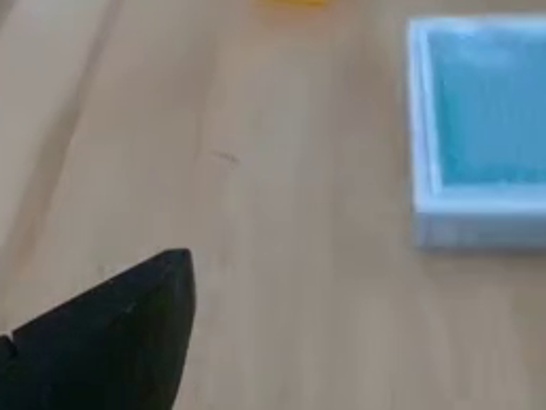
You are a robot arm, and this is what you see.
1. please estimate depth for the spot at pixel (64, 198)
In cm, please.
23.0 cm
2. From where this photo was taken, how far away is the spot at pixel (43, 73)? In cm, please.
27.4 cm
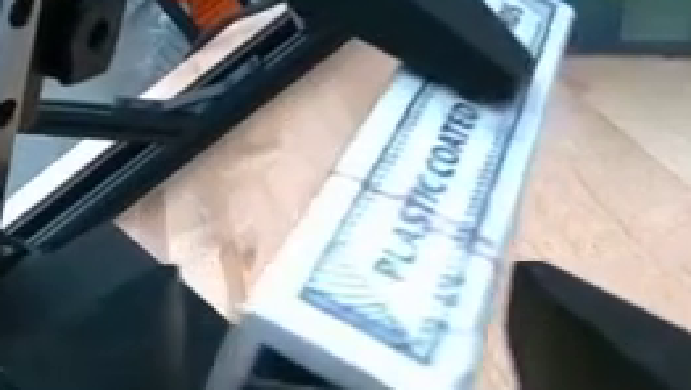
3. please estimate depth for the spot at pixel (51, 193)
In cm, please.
66.0 cm
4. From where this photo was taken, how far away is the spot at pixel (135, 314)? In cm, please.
8.8 cm
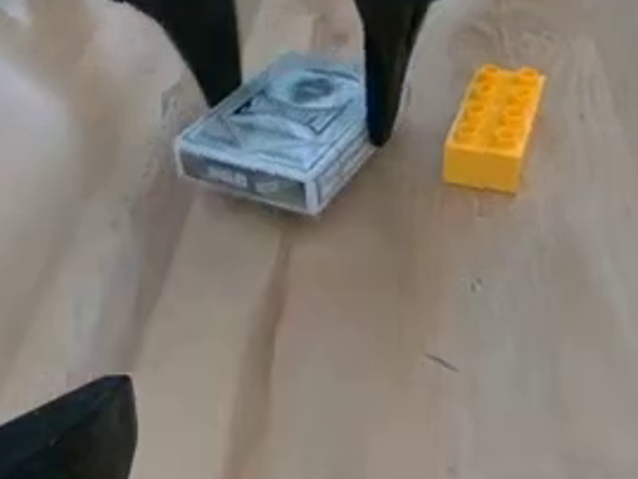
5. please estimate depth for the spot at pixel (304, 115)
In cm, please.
32.5 cm
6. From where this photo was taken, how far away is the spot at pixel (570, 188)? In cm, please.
31.4 cm
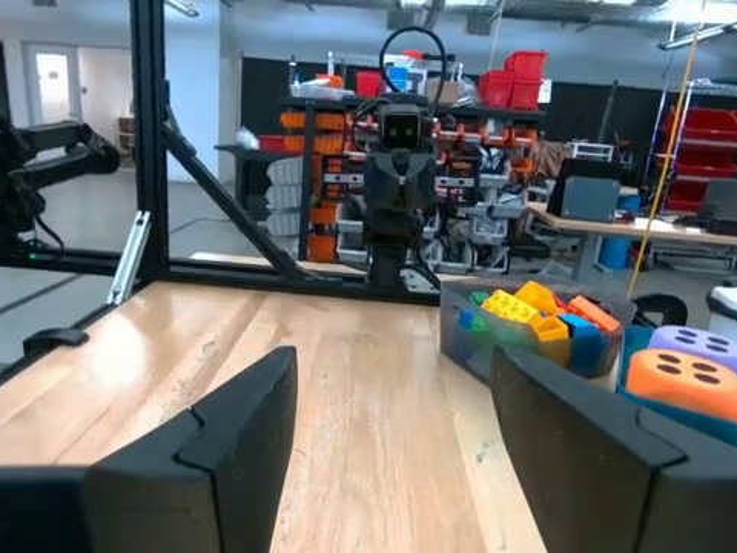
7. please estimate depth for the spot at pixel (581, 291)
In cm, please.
67.1 cm
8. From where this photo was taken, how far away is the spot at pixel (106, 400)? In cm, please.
43.5 cm
